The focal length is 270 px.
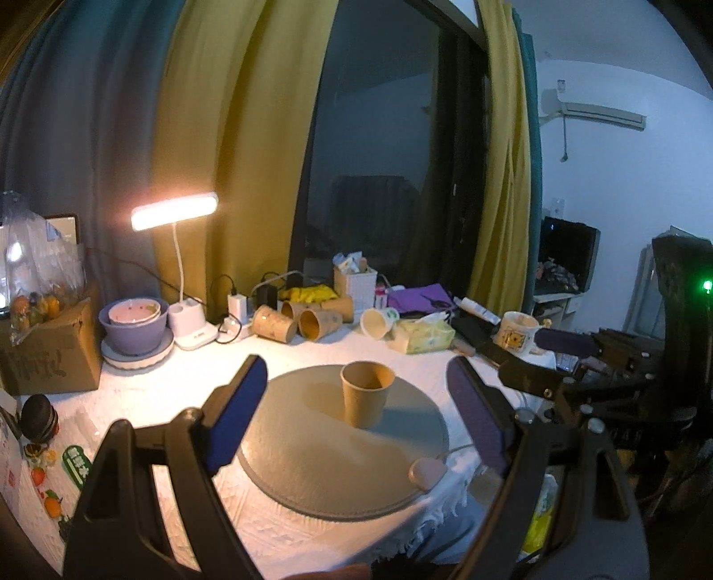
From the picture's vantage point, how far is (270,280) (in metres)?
0.634

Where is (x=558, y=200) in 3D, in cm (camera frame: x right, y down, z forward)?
(157.6, -69.0, 160.2)

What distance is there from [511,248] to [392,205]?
1.979 ft

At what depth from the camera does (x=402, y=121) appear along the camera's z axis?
100.8 centimetres

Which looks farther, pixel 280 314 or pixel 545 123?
pixel 545 123

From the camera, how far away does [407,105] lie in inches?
39.60

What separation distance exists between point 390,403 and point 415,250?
1.028 m

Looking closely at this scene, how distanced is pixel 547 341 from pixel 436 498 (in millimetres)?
225

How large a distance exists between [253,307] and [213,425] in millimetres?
603

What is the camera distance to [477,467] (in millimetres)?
299

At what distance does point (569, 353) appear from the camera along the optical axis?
165 millimetres

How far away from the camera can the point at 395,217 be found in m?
1.144

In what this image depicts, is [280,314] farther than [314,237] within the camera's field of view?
No

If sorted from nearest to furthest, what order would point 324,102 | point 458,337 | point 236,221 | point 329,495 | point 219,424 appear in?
point 219,424 → point 329,495 → point 236,221 → point 458,337 → point 324,102

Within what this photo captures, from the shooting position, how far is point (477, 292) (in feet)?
4.026

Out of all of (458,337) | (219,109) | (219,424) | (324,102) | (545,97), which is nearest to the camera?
(219,424)

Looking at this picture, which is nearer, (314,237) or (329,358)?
(329,358)

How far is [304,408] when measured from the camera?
385 millimetres

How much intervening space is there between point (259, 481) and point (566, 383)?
316mm

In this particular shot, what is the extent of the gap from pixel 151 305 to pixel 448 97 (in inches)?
58.86

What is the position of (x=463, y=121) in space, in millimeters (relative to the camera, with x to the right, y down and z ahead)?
(525, -811, 1062)

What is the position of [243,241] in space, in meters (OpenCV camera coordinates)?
(-0.259, -0.112, 0.589)

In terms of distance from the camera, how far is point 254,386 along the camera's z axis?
9.8 cm
